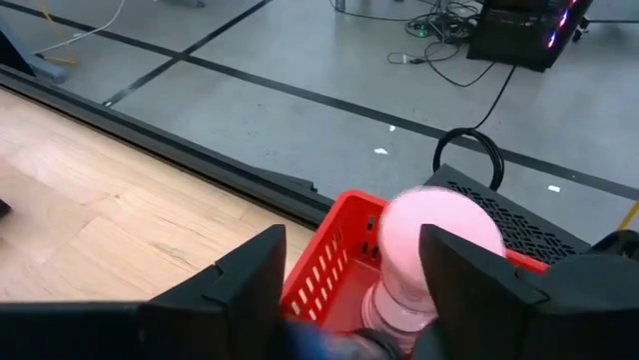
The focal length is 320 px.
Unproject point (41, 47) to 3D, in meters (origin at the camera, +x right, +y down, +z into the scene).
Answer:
(-1.871, -0.905, 2.151)

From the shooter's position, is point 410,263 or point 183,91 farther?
point 183,91

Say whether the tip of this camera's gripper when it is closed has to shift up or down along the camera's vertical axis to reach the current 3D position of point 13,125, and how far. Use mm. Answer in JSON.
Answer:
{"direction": "up", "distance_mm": 76}

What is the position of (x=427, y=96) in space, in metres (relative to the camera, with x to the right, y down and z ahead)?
(0.560, -0.454, 1.701)

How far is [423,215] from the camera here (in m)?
0.122

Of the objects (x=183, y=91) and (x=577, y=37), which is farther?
(x=577, y=37)

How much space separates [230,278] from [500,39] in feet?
7.192

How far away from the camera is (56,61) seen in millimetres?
2059

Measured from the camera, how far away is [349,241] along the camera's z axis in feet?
0.636

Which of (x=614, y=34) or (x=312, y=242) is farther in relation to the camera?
(x=614, y=34)

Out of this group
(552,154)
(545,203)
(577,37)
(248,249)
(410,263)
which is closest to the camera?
(248,249)

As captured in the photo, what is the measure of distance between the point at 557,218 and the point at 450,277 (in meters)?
1.401

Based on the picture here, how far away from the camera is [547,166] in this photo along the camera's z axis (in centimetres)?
135.9

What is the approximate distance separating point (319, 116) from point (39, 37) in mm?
2153

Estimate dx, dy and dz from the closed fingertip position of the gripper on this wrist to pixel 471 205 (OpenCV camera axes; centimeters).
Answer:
(4.7, -1.0, 1.4)

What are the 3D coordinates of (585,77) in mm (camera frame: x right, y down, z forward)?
(1449, -578, 1762)

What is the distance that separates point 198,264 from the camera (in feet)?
0.726

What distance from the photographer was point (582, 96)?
5.428ft

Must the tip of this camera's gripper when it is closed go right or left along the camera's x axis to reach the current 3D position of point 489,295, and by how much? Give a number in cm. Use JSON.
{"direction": "right", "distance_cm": 2.6}

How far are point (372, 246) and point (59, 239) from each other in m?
0.228

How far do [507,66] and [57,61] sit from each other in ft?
9.097

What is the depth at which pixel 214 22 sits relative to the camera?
2347mm

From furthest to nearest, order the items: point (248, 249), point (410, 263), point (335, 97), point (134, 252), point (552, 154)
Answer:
point (335, 97)
point (552, 154)
point (134, 252)
point (410, 263)
point (248, 249)

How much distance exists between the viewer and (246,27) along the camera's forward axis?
2287mm

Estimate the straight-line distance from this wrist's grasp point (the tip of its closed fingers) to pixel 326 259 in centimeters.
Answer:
6.9

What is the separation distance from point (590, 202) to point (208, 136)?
1642 millimetres

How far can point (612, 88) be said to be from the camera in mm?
1689
